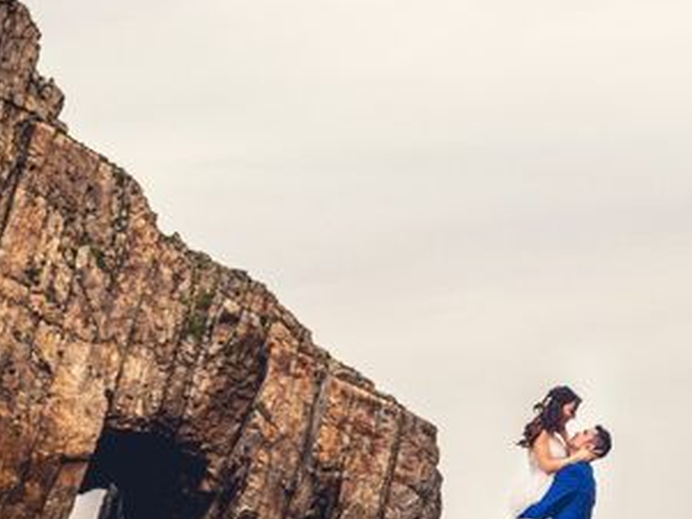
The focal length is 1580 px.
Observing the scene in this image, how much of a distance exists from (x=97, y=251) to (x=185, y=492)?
6.84 meters

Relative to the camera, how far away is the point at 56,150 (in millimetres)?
37064

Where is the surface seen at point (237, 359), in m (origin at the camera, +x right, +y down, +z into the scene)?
(-2.72, 2.48, 39.72)

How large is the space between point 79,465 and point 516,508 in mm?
18159

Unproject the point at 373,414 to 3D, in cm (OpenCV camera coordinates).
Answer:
(68, 402, 4186)

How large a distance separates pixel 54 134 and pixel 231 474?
9.49 metres

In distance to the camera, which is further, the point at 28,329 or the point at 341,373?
the point at 341,373

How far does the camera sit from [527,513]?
19.6m

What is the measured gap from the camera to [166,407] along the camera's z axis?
125 ft

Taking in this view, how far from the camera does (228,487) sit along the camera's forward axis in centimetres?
3953

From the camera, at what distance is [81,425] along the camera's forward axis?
35939 mm

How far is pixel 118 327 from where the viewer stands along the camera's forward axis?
122ft

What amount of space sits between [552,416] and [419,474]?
73.1ft

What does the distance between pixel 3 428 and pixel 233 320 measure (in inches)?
278

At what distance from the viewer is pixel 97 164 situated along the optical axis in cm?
3807

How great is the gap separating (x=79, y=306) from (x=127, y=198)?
10.7ft

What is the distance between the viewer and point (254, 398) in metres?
40.0

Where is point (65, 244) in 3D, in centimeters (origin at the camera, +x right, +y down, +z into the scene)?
(-656, -34, 3676)

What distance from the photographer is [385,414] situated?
42.1 metres
